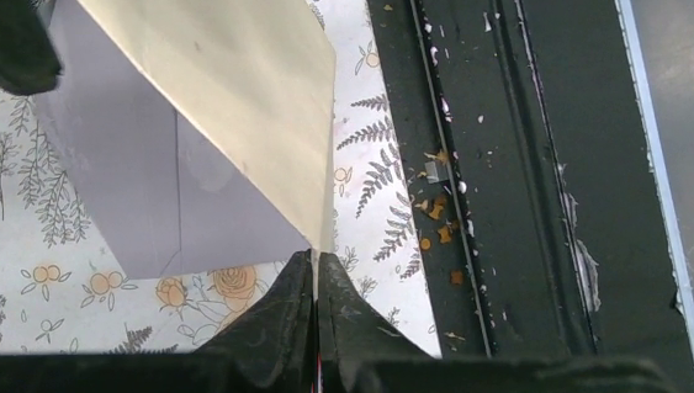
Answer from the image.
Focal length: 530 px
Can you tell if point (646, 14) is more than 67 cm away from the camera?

No

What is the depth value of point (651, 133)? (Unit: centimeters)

33.5

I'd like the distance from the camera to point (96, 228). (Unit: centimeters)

31.6

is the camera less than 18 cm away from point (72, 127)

No

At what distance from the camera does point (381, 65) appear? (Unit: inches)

13.2

